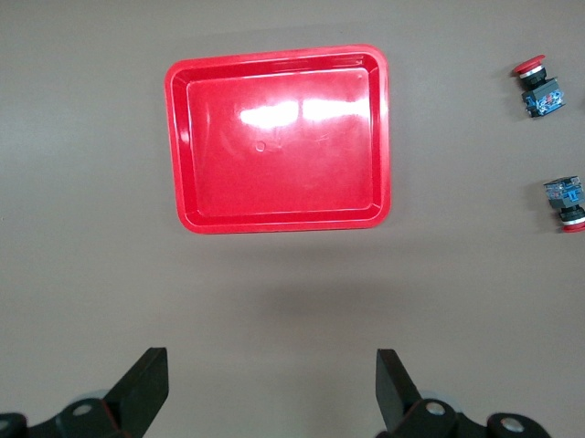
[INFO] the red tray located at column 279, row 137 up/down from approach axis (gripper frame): 16 centimeters up
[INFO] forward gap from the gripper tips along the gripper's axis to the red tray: 41 centimeters
